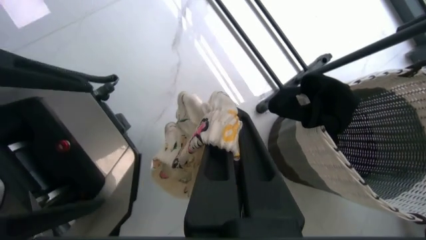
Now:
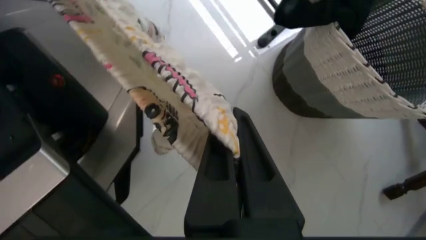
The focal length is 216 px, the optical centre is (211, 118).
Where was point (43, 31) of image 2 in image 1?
[58, 100]
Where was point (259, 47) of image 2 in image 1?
[257, 112]
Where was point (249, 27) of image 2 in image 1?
[249, 94]
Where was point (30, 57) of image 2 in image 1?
[42, 122]
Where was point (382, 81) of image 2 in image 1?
[364, 182]
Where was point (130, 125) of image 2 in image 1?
[126, 190]
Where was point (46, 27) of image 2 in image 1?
[61, 97]
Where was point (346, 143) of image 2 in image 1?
[339, 212]
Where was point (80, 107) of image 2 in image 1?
[79, 171]
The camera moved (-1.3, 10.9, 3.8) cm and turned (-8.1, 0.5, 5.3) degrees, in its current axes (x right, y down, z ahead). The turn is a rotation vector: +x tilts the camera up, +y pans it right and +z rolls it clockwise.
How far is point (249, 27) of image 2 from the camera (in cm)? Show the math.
Same point in image 1: (249, 94)
Lens distortion: small
Without the rotation = (249, 94) rotated by (8.1, -0.5, -5.3) degrees = (244, 59)
Shift in y = 59 - 27 = 32 px
Pixels from centre = 59 - 118 = -59 px
Depth = (focal length * move down - pixels from centre * move ahead) / shift = (216 * 10.9 - (-59) * 3.8) / 32 = (2354.4 - (-224.2)) / 32 = 2578.6 / 32 = 80.6 cm
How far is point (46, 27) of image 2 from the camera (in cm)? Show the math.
Same point in image 1: (61, 97)
Lens distortion: small
Without the rotation = (61, 97) rotated by (8.1, -0.5, -5.3) degrees = (52, 80)
Shift in y = 80 - 27 = 53 px
Pixels from centre = 80 - 118 = -38 px
Depth = (focal length * move down - pixels from centre * move ahead) / shift = (216 * 10.9 - (-38) * 3.8) / 53 = (2354.4 - (-144.4)) / 53 = 2498.8 / 53 = 47.1 cm
